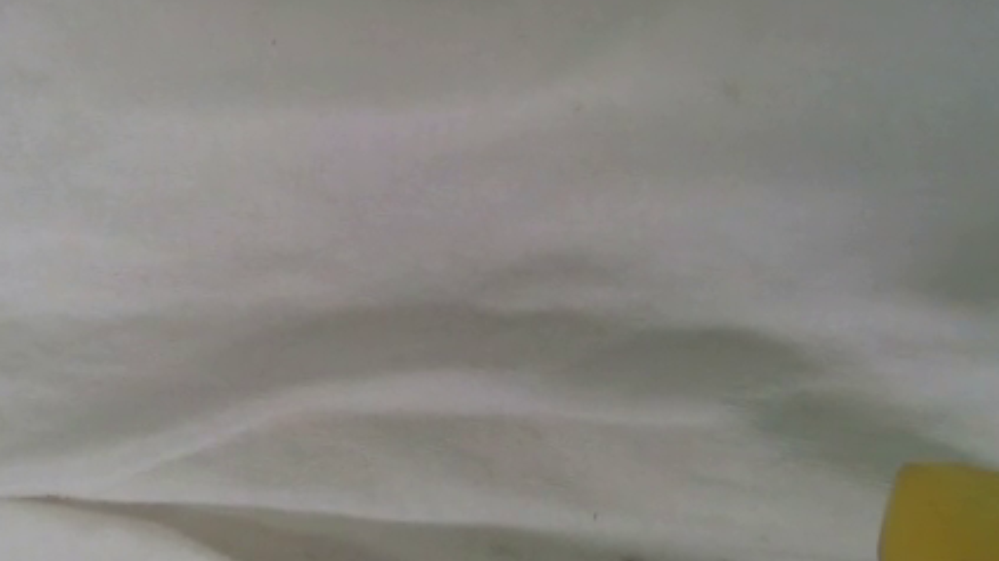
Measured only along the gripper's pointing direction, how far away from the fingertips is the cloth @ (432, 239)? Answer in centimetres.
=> Something like 4.8 cm.
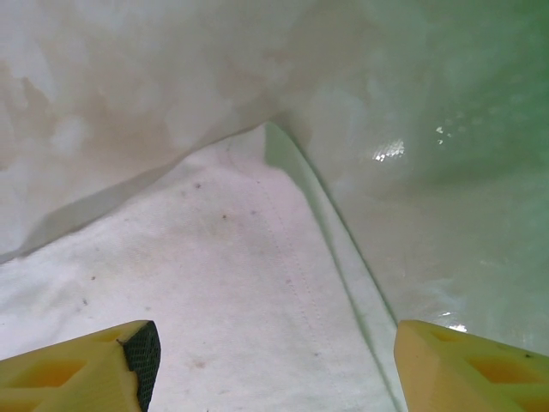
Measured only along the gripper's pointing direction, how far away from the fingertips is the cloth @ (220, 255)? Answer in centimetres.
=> Something like 4.7 cm.
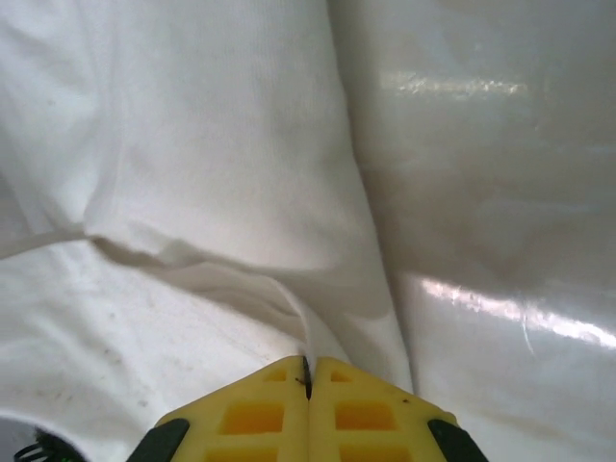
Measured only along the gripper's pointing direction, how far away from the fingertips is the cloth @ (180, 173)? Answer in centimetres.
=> Something like 4.3 cm.
